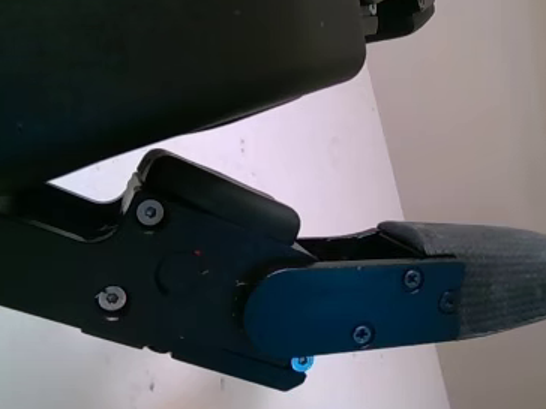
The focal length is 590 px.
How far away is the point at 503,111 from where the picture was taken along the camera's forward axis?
63.9cm

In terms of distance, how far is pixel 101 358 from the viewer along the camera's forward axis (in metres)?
0.215

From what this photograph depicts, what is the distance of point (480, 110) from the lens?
0.646 m

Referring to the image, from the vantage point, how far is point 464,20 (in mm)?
617

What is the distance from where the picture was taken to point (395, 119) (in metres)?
0.680

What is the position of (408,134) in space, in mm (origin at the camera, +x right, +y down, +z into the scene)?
(160, -82, 682)

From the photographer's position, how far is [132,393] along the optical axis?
226 mm

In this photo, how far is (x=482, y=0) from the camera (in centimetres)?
60.4

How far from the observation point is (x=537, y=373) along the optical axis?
28.93 inches

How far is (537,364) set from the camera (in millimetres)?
730
